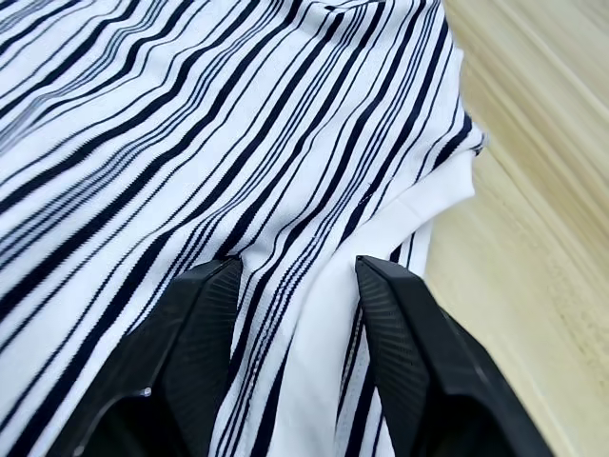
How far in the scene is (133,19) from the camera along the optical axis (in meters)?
0.131

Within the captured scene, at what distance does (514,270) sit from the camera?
12.7 cm

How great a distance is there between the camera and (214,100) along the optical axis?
0.126 m

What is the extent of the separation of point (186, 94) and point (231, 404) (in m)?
0.122

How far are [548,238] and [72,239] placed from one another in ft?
0.640

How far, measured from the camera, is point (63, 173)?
9.0 cm

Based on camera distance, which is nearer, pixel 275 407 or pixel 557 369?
pixel 275 407

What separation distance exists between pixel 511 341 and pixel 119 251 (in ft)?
0.474

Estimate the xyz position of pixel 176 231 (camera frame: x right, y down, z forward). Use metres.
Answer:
(-0.041, -0.004, 0.092)

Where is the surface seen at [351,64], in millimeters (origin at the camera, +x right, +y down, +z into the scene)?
(24, -91, 146)

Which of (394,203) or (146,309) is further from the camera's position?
(394,203)

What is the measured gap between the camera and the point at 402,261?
4.27 inches

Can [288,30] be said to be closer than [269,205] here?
No

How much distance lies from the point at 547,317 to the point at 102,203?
0.175 metres

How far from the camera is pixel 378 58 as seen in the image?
0.153 m

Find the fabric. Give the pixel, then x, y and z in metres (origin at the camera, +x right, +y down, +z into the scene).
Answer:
(143, 123), at (-0.062, -0.047, 0.111)

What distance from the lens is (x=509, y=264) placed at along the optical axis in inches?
5.03

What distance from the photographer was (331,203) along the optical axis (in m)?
0.113
